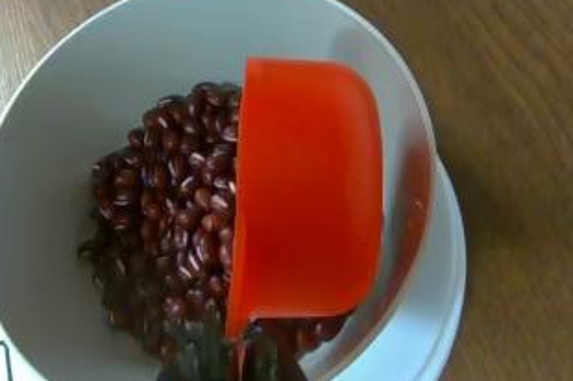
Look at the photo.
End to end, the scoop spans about 2 inches.
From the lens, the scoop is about 4 inches away.
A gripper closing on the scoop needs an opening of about 1 inch.
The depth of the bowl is 7 inches.
